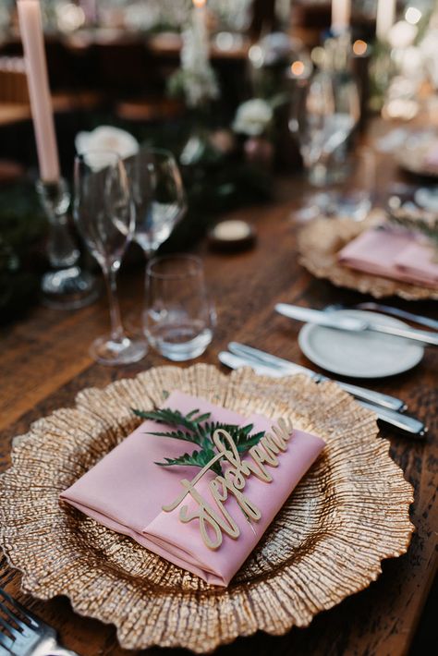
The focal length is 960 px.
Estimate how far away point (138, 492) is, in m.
0.792
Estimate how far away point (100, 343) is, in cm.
105.3
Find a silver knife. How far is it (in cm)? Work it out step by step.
Pixel: (379, 410)
Edges: (220, 355), (425, 431)
Size in the image = √((425 - 220)² + (431 - 355)²) = 219 px
True size ≈ 20.3 cm
Depth = focal length · true size / size in the image = 960 · 20.3 / 219 = 89.0 cm
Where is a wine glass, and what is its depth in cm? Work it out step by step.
Pixel: (107, 239)
Edges: (96, 151), (120, 363)
Size in the image = √((120 - 96)² + (363 - 151)²) = 213 px
True size ≈ 22.0 cm
Depth = focal length · true size / size in the image = 960 · 22.0 / 213 = 99.2 cm
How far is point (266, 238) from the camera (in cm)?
132.2
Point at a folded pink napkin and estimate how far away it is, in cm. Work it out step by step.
Pixel: (158, 486)
Edges: (62, 499), (295, 486)
Size in the image = √((295 - 62)² + (499 - 486)²) = 233 px
True size ≈ 19.0 cm
Depth = focal length · true size / size in the image = 960 · 19.0 / 233 = 78.3 cm
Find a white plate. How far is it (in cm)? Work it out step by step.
Pixel: (359, 348)
Edges: (298, 342), (422, 355)
Size in the image = √((422 - 298)² + (355 - 342)²) = 125 px
True size ≈ 13.0 cm
Depth = focal length · true size / size in the image = 960 · 13.0 / 125 = 99.8 cm
